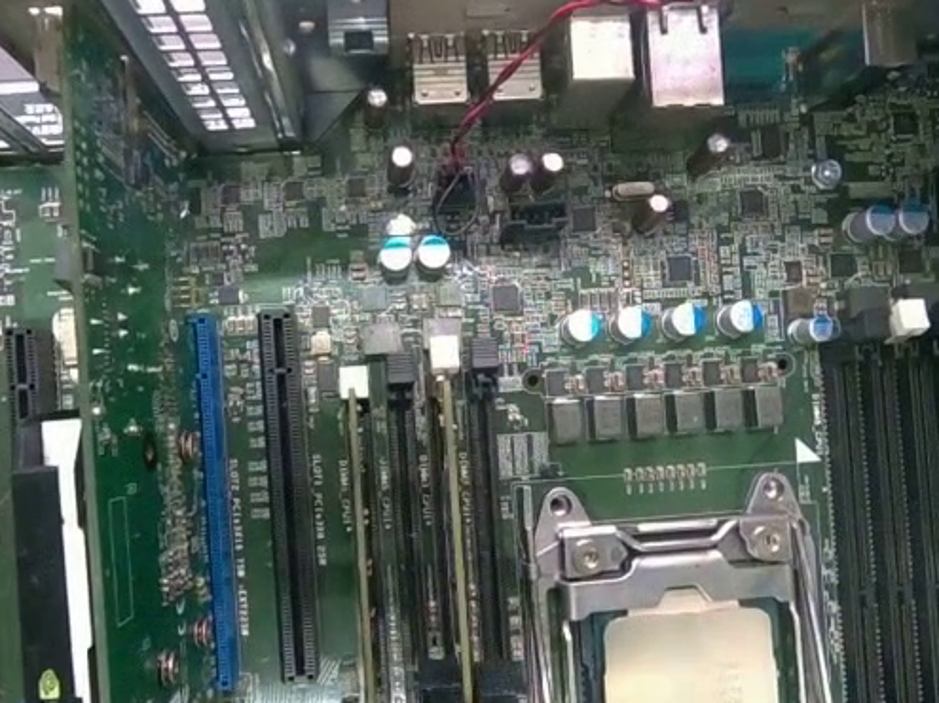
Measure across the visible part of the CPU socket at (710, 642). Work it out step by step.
Real size ≈ 7.5 cm
Endpoints: (530, 655), (823, 635)
Apparent size = sqrt((823 - 530)^2 + (655 - 635)^2) = 294 px
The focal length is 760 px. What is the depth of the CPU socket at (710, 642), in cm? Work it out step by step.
Depth = focal length * real size / apparent size = 760 * 7.5 / 294 = 19.4 cm
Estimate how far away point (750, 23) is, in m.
0.179
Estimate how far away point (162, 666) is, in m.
0.140
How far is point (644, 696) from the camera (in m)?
0.185
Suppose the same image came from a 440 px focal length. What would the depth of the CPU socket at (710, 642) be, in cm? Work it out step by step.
Depth = focal length * real size / apparent size = 440 * 7.5 / 294 = 11.2 cm
